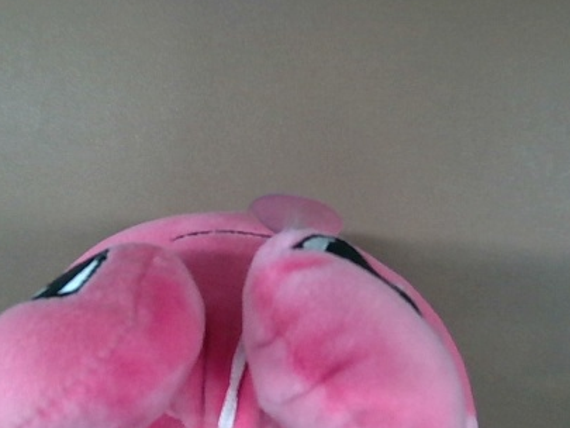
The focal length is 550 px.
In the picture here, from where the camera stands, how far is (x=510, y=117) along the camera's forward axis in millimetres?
261

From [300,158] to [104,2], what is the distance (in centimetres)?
11.5

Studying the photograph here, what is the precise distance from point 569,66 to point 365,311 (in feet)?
0.694

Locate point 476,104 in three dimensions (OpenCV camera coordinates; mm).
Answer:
(90, -51, 261)

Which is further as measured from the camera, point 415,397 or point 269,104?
point 269,104

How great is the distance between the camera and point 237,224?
18.5cm

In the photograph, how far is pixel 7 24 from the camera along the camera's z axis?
0.260 meters

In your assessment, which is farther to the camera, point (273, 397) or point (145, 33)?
point (145, 33)

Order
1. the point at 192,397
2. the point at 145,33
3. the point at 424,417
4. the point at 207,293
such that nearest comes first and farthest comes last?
the point at 424,417
the point at 192,397
the point at 207,293
the point at 145,33

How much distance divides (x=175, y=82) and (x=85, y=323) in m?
0.176

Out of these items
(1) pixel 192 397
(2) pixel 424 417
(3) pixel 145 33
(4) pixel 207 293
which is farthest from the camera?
(3) pixel 145 33

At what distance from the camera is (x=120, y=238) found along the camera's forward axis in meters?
0.214

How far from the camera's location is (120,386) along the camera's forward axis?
100 millimetres

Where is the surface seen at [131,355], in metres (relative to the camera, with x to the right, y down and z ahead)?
(-0.030, 0.028, 0.104)

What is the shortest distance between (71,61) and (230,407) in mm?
196

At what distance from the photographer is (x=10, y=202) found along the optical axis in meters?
0.262

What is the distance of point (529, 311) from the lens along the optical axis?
0.264 meters

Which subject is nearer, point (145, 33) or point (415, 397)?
point (415, 397)

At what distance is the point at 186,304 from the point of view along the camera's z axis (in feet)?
0.404

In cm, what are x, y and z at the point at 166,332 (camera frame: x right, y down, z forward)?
(-2.5, 2.5, 11.4)

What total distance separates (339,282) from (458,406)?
33 mm

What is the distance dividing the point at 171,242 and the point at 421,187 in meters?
0.136

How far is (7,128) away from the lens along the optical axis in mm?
261
